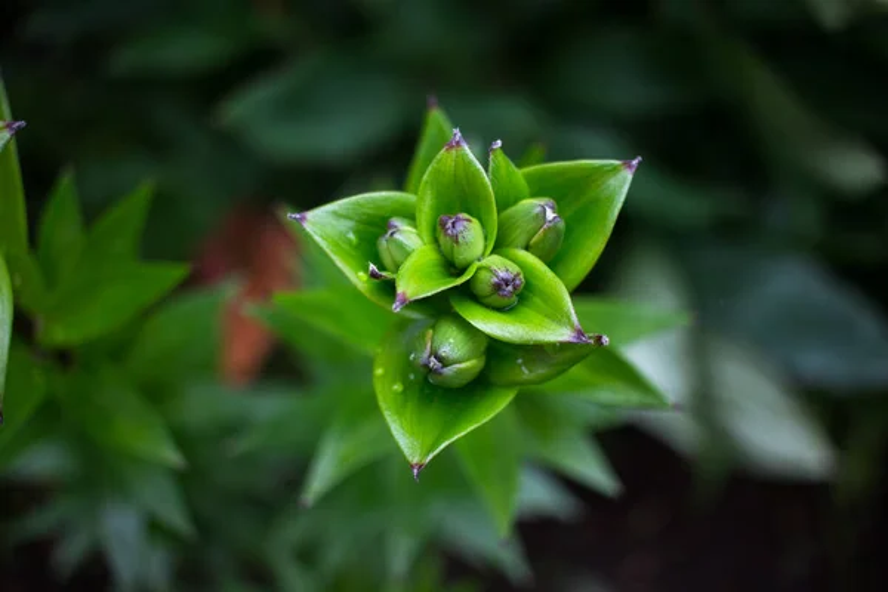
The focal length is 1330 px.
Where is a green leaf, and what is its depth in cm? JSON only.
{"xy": [426, 401], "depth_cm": 41.5}
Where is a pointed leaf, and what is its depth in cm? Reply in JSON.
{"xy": [105, 301], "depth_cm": 49.4}
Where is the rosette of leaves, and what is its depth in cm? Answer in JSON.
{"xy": [469, 278], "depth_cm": 40.9}
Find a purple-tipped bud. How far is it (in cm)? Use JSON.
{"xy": [452, 352], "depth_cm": 40.4}
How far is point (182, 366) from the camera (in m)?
0.565
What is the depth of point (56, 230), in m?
0.487
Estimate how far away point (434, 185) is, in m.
0.409
